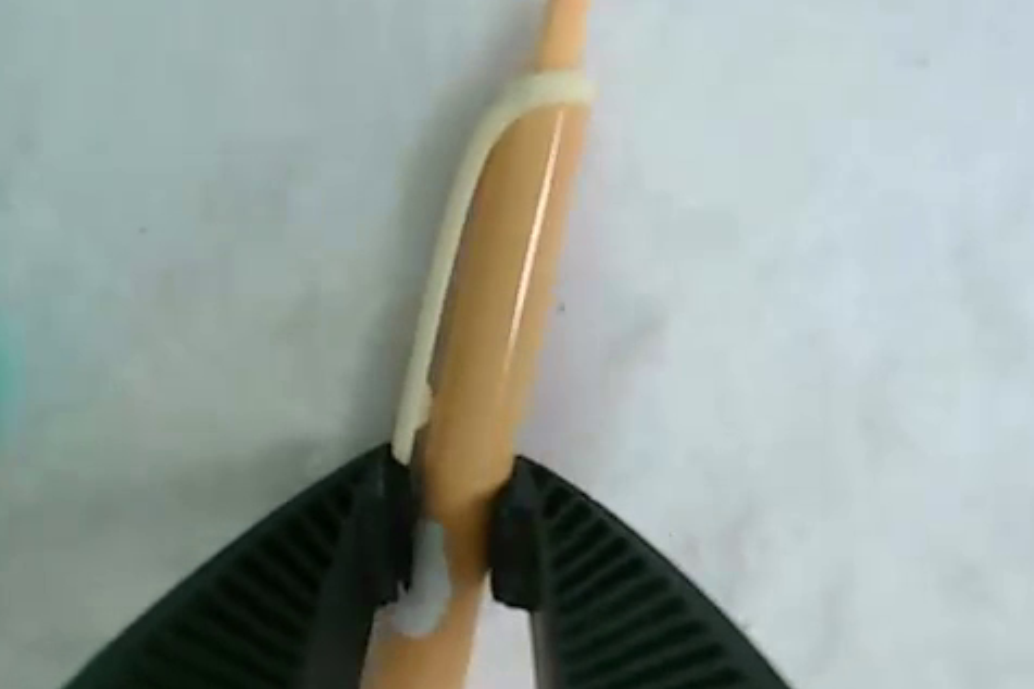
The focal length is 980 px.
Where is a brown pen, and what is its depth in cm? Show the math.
Location: (507, 268)
Endpoints: (413, 465), (502, 484)
Size in the image = √((502 - 413)² + (484 - 465)²) = 91 px
Physical size ≈ 1.2 cm
Distance from the camera = focal length · physical size / size in the image = 980 · 1.2 / 91 = 12.9 cm
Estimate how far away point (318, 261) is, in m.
0.130
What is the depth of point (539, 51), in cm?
12.8
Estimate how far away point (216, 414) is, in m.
0.131
